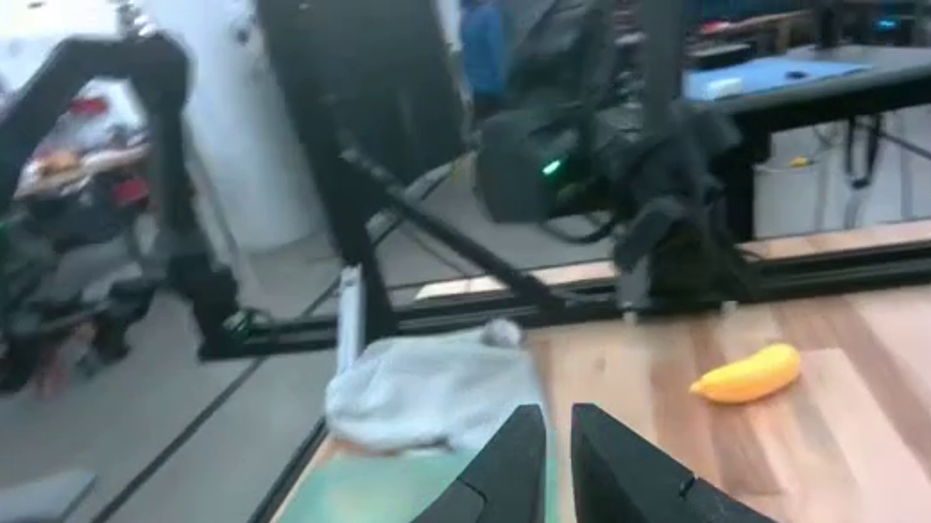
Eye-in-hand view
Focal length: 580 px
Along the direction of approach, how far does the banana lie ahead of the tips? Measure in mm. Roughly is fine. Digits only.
350
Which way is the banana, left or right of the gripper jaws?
right
